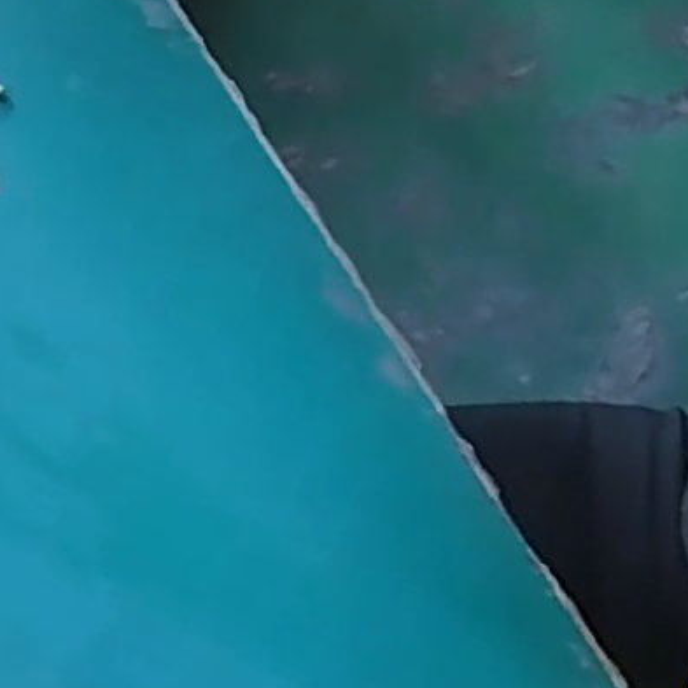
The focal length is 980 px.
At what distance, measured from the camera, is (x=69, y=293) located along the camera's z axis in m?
0.291

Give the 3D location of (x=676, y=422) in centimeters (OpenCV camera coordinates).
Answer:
(14.4, 3.5, 43.5)

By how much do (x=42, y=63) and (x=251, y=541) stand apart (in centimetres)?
16.9

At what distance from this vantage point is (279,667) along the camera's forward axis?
258mm

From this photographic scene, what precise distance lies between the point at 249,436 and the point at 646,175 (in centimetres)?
94.6

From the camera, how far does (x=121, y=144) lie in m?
0.310

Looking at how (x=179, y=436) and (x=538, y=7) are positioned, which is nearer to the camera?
(x=179, y=436)

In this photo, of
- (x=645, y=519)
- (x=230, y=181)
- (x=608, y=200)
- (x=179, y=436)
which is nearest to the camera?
(x=179, y=436)

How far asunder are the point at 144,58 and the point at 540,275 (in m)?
0.821

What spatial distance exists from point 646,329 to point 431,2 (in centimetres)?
46.0

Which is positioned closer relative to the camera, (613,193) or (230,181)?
(230,181)

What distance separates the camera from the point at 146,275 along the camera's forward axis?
294 millimetres

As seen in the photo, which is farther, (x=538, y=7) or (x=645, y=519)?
(x=538, y=7)

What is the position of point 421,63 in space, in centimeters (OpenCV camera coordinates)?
(8.6, -31.9, 116.8)

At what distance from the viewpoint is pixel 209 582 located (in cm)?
26.5

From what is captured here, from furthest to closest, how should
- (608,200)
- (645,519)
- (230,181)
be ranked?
(608,200) > (645,519) > (230,181)

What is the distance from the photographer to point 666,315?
3.516ft

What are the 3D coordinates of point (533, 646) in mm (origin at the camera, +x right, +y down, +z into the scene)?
(51, 81, 260)

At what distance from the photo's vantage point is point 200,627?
260 millimetres

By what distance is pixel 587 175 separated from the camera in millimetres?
1128

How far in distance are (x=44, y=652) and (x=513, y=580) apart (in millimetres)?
129

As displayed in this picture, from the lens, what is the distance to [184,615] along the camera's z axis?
261mm

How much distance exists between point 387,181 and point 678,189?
318 mm
